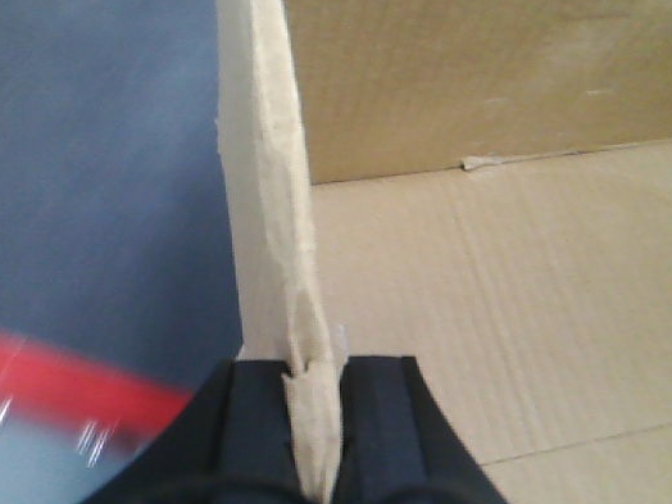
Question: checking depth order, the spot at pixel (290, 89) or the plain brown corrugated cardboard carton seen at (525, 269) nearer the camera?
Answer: The spot at pixel (290, 89)

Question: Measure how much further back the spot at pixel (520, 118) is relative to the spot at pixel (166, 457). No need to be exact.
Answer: 0.25 meters

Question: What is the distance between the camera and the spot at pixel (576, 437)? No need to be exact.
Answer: 0.32 meters

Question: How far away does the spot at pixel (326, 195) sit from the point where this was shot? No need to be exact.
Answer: 0.34 meters

